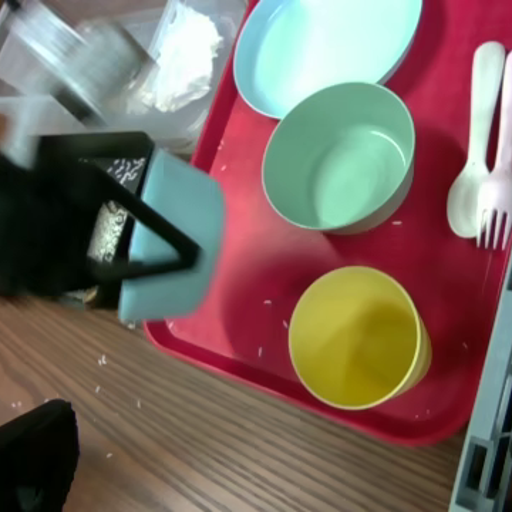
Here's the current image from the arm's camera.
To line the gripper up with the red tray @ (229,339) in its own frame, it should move 6 centimeters to the left and 15 centimeters down.
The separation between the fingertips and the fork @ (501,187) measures 26 centimeters.
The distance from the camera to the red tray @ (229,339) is 39 centimeters.
